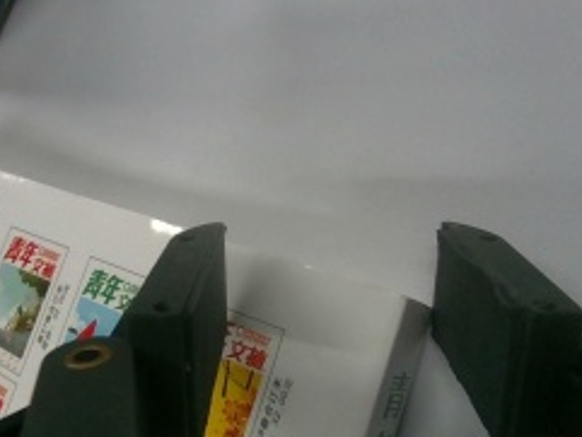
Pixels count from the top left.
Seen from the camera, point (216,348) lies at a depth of 3.5 in.
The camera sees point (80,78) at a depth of 7.2 in.
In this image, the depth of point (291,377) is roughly 3.9 in.
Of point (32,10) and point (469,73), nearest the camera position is point (469,73).
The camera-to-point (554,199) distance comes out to 4.0 in.
